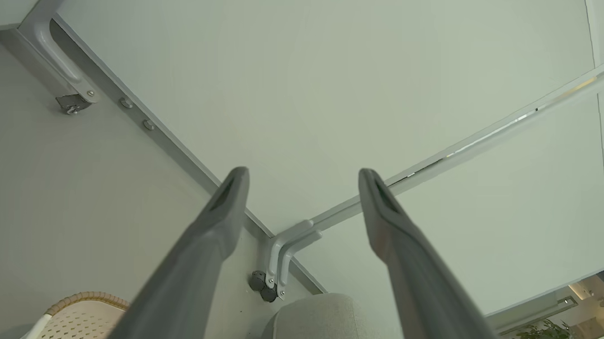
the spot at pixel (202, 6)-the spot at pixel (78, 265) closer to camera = spot at pixel (78, 265)
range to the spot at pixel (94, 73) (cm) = 72.7
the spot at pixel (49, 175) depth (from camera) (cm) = 52.5
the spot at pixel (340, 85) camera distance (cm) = 75.1
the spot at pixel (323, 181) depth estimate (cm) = 92.4
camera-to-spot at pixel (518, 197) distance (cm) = 99.0
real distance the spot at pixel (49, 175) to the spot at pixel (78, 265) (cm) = 19.4
